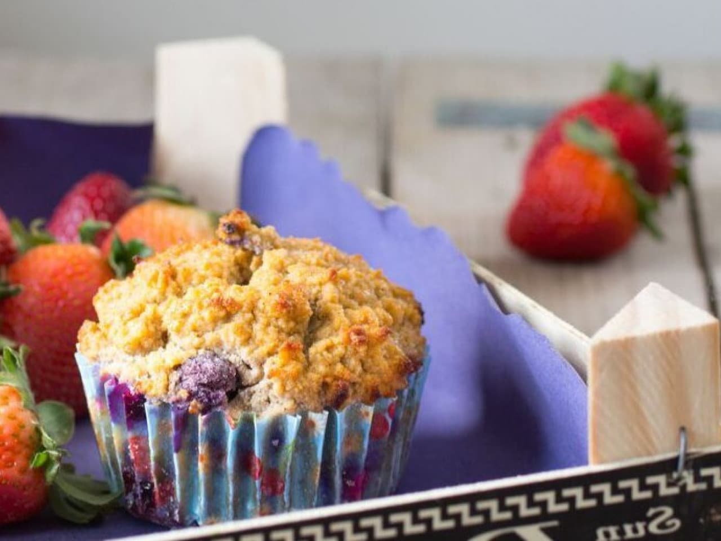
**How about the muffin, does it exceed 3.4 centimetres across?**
yep

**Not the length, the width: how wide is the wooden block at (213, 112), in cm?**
3.5 centimetres

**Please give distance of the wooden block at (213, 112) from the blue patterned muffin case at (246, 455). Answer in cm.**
18.3 centimetres

